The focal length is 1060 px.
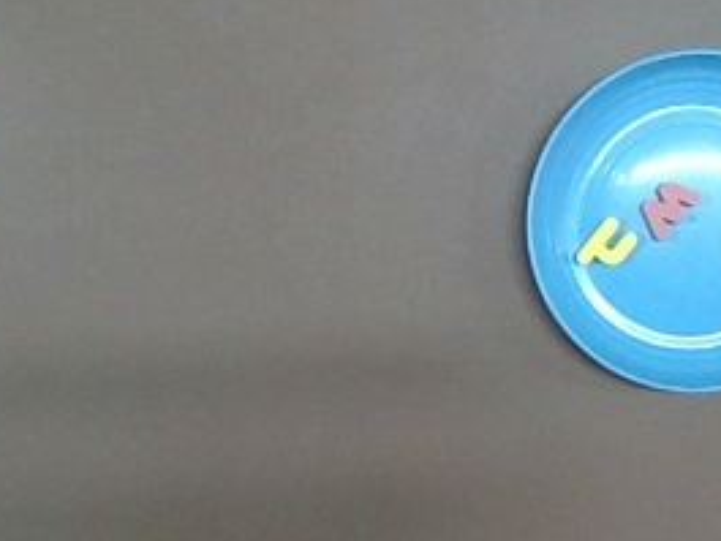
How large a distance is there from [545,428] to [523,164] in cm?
16.0

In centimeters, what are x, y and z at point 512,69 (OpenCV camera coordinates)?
(9.1, -11.9, 62.3)

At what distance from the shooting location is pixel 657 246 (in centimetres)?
60.8

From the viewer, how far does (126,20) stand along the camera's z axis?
0.659 m

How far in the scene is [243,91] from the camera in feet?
2.131

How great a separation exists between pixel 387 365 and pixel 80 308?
19.0 centimetres

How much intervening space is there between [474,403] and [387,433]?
0.057 meters

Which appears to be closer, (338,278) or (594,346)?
(594,346)

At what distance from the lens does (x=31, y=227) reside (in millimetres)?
676

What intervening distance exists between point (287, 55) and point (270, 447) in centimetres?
23.6

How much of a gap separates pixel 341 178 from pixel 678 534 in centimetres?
30.0

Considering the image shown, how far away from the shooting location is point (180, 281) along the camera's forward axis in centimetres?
66.2

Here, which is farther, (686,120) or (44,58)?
(44,58)

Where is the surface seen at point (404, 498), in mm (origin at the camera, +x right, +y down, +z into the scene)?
(28, 141, 648)

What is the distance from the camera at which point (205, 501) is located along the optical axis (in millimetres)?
669

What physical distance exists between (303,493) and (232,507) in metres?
0.045

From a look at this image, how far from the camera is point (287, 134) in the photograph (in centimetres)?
64.7

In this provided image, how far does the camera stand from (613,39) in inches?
24.08

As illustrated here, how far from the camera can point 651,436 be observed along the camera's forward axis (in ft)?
2.036

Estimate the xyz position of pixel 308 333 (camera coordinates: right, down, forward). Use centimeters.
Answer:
(-2.9, 3.8, 65.1)
